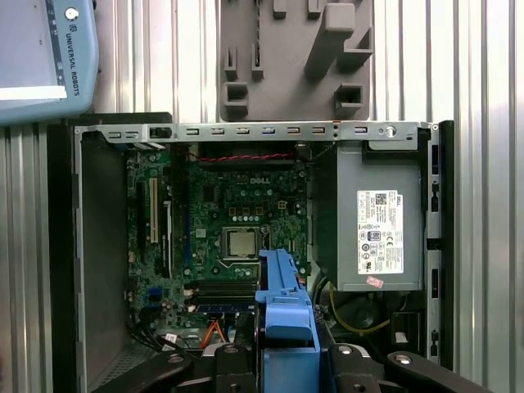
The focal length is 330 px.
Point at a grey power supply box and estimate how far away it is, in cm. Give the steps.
Location: (377, 222)
Opposite edges: (368, 155), (368, 290)
Apparent size = 290 − 155 = 135 px
Physical size ≈ 12.5 cm
Depth = focal length × physical size ÷ apparent size = 330 × 12.5 ÷ 135 = 30.6 cm
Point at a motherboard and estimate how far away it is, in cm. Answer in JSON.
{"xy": [234, 237], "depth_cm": 43.6}
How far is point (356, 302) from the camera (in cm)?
44.9
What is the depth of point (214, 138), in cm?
28.1
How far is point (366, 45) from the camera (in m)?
0.42
